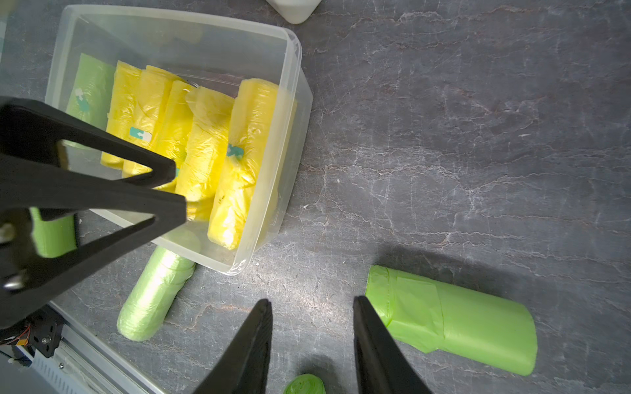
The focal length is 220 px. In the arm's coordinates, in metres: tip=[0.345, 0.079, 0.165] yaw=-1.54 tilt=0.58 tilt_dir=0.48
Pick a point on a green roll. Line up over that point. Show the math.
Green roll: pixel (434, 315)
Spot straight below the gripper: (350, 246)
Offset right in the picture ≈ 0.074 m
Offset up in the picture ≈ -0.040 m
Picture right, in the arm's axes = (cos(yaw), sin(yaw)) = (cos(-1.54), sin(-1.54)) = (0.031, -1.000)
Picture up, in the arm's axes = (-sin(yaw), cos(yaw)) = (1.000, 0.031)
Move = offset right · picture right + offset up · picture up = 0.074 · (0.031, -1.000) + (-0.040) · (1.000, 0.031) = (-0.038, -0.075) m
New position = tip + move = (0.345, 0.079) + (-0.038, -0.075) = (0.307, 0.004) m
Distance to move = √((-0.038)² + (-0.075)²) = 0.084 m
Already lined up (within 0.02 m)? 0.084 ≥ 0.02, so no
